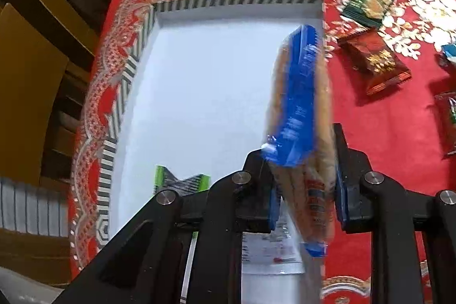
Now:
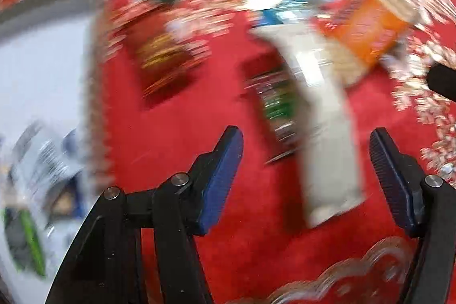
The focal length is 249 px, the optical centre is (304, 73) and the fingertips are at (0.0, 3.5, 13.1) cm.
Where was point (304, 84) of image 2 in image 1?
out of view
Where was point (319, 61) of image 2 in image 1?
out of view
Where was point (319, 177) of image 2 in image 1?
out of view
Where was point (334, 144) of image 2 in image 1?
out of view
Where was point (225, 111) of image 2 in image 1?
[419, 115]
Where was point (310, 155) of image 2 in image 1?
out of view
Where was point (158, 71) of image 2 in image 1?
[378, 79]
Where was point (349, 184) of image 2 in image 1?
out of view
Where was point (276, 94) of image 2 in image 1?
out of view
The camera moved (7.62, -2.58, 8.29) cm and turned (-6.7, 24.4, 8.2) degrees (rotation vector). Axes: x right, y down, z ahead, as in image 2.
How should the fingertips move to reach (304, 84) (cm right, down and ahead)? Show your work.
Match in image 1: out of view, so can't triangulate
Depth ≈ 16.7 cm
Right of the camera = (x − centre x) × depth ÷ focal length = (304 − 304) × 16.7 ÷ 249 = 0.0 cm
Down from the camera = (y − centre y) × depth ÷ focal length = (84 − 73) × 16.7 ÷ 249 = 0.7 cm
From the fingertips = (right, down, depth) − fingertips = (0.0, 0.7, 16.7) − (0.0, 3.5, 13.1) = (0.0, -2.8, 3.6) cm
Between the fingers? no
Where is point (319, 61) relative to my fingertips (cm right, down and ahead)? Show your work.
Match in image 1: out of view, so can't triangulate
Depth ≈ 17.3 cm
Right of the camera = (x − centre x) × depth ÷ focal length = (319 − 304) × 17.3 ÷ 249 = 1.0 cm
Down from the camera = (y − centre y) × depth ÷ focal length = (61 − 73) × 17.3 ÷ 249 = -0.8 cm
From the fingertips = (right, down, depth) − fingertips = (1.0, -0.8, 17.3) − (0.0, 3.5, 13.1) = (1.0, -4.3, 4.2) cm
Between the fingers? no
